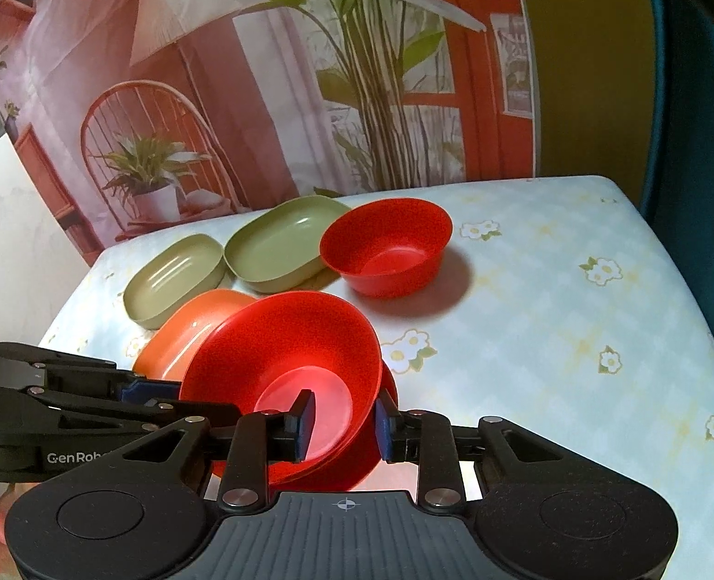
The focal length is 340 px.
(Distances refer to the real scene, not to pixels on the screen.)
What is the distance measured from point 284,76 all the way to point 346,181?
0.663 feet

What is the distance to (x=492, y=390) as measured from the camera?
0.220m

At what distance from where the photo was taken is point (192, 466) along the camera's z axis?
0.204 feet

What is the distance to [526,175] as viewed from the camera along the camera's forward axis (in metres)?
0.447

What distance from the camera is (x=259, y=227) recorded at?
0.426 meters

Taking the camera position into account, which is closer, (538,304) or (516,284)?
(538,304)

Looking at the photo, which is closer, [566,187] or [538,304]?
[538,304]

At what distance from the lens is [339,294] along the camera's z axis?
1.074 feet

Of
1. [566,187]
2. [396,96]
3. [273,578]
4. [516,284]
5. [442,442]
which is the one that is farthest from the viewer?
[396,96]

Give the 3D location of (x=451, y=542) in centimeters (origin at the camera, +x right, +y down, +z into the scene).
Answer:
(1.6, 4.0, 4.3)

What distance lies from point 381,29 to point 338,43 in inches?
2.48

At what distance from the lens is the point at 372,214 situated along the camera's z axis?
0.338 meters

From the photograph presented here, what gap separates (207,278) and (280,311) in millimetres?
203

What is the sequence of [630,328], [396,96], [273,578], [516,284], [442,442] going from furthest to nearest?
[396,96]
[516,284]
[630,328]
[442,442]
[273,578]

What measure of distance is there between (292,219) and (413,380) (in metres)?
0.277

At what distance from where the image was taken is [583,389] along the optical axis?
19.8 cm

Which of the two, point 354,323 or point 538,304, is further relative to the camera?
point 538,304

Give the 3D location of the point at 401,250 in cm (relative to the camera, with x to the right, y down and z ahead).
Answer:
(4.4, -4.0, 34.3)

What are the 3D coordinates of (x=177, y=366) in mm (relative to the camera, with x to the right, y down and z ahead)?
(-176, 73, 300)

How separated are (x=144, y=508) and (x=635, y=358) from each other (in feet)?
0.977

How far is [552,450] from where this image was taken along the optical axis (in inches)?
2.54

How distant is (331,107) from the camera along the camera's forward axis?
45.7 centimetres

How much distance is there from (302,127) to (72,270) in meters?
1.061
